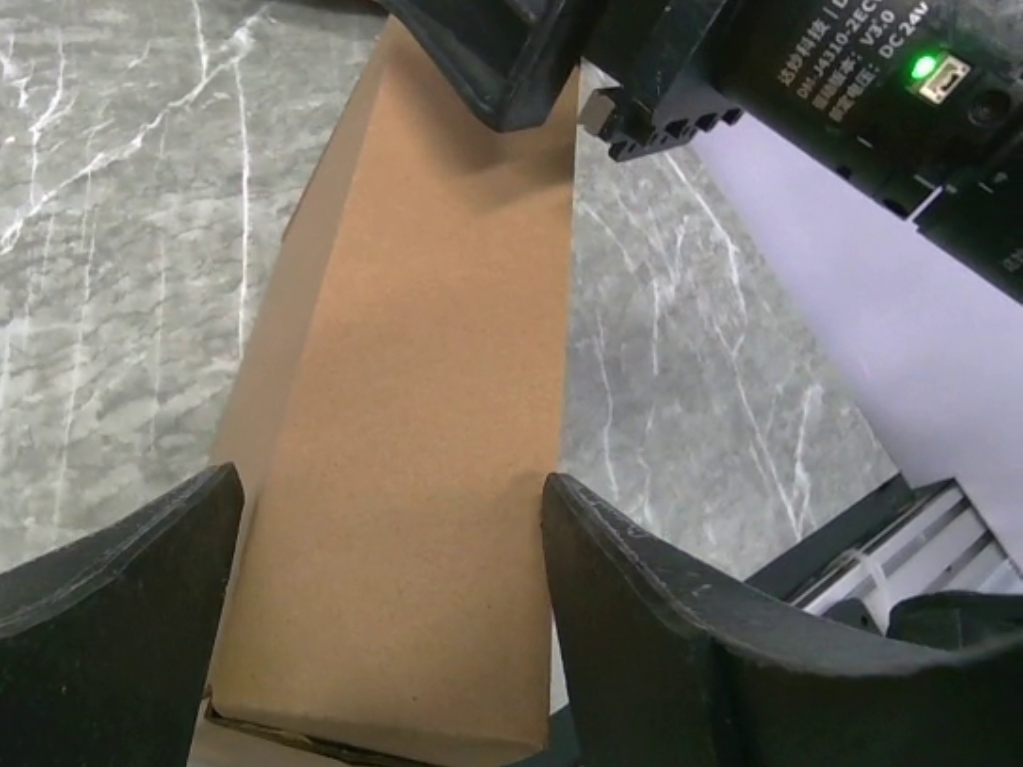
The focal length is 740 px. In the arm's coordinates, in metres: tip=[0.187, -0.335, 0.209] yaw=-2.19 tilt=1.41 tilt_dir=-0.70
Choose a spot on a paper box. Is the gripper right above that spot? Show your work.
Paper box: at (389, 432)
Going straight down, the gripper lands at: (388, 488)
Offset right in the image ≈ -0.003 m
Offset up in the image ≈ 0.010 m
Image right, in the arm's axes = (cos(yaw), sin(yaw)) = (cos(-2.19), sin(-2.19)) = (-0.580, -0.814)
Image up, in the arm's axes = (-sin(yaw), cos(yaw)) = (0.814, -0.580)
Move = offset right × image right + offset up × image up = -0.003 × (-0.580, -0.814) + 0.010 × (0.814, -0.580) = (0.010, -0.003) m
Target = tip + move = (0.187, -0.335) + (0.010, -0.003) = (0.197, -0.338) m
Length of the move = √(0.010² + (-0.003)²) = 0.010 m
Lined up (within 0.02 m)? 0.010 < 0.02, so yes
